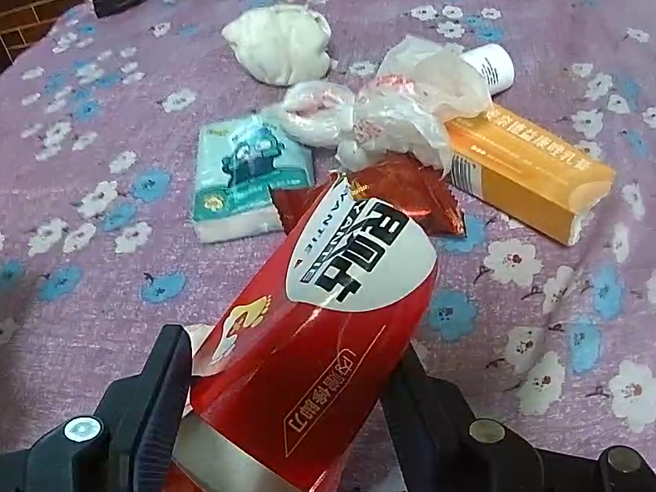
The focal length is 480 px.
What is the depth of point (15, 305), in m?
0.215
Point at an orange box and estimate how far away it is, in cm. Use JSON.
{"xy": [524, 166], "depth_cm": 18.2}
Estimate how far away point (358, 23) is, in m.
0.378
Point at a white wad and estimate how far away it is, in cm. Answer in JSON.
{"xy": [281, 45], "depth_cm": 29.8}
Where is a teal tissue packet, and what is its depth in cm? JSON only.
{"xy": [250, 174], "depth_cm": 22.2}
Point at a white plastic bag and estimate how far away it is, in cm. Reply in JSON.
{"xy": [391, 111], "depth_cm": 18.3}
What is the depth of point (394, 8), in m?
0.391
